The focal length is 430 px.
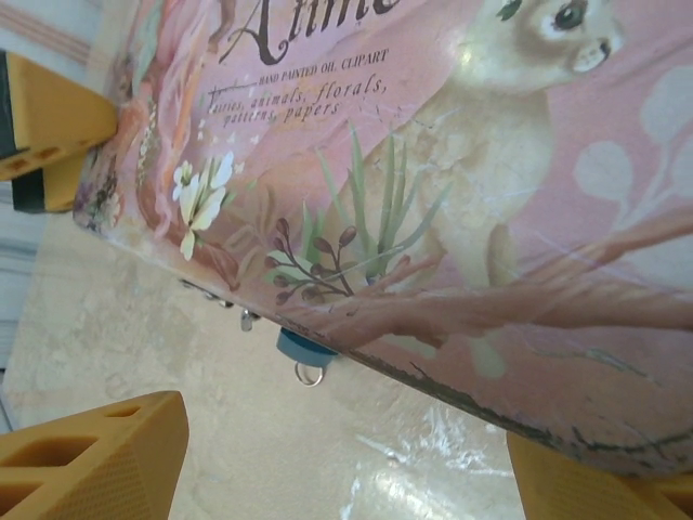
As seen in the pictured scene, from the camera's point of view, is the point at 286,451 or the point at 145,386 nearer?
the point at 286,451

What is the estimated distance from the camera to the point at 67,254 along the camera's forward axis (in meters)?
0.477

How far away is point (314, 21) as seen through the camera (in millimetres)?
103

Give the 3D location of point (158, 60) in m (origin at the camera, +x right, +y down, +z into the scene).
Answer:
(-0.073, -0.078, 0.167)

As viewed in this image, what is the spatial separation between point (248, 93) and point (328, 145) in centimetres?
4.2

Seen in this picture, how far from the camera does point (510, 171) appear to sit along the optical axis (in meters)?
0.063

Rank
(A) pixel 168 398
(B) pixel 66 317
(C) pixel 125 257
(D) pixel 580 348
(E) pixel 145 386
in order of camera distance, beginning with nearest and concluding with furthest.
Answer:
(D) pixel 580 348, (A) pixel 168 398, (E) pixel 145 386, (C) pixel 125 257, (B) pixel 66 317

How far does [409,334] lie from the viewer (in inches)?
2.82

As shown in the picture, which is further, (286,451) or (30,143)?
(286,451)

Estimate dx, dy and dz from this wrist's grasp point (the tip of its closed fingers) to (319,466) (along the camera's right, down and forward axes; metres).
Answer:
(-0.011, 0.058, 0.092)

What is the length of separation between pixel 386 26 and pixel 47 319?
546 millimetres

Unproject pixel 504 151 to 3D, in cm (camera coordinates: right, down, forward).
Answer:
(2.4, -1.6, 6.4)

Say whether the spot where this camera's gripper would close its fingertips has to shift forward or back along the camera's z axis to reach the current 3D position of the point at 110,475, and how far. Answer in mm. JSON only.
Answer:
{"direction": "back", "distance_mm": 27}

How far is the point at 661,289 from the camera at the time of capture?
0.050 meters

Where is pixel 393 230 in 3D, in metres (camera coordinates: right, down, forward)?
(0.009, -0.005, 0.075)

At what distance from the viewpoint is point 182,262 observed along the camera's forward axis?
0.410 feet

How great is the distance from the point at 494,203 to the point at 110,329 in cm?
37.6

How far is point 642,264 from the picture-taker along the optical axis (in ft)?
0.167

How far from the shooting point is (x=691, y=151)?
0.050 m

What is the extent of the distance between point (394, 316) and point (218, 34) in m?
0.115

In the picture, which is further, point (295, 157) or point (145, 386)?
point (145, 386)

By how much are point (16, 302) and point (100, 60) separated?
0.365m

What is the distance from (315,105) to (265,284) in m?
0.042

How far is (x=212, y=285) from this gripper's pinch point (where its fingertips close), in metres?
0.048

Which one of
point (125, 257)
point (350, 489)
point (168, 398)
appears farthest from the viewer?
point (125, 257)

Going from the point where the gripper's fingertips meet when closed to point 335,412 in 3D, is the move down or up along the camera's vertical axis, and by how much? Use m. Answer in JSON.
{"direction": "down", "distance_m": 0.034}

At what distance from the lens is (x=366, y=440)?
0.172 meters
